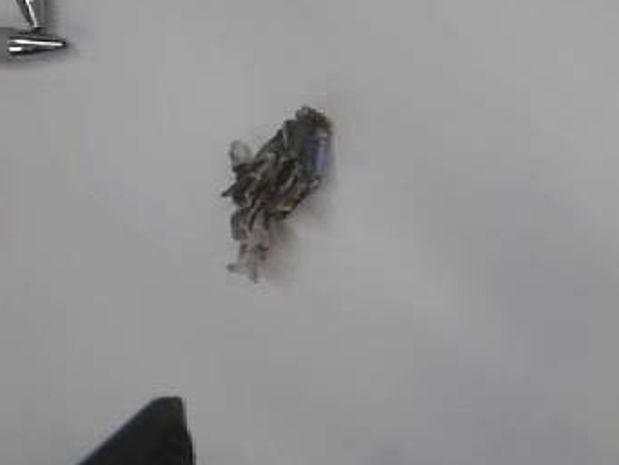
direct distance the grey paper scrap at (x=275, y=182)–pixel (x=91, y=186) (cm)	7
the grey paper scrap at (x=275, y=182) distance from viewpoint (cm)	27
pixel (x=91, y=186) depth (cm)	30
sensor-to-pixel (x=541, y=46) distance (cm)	27
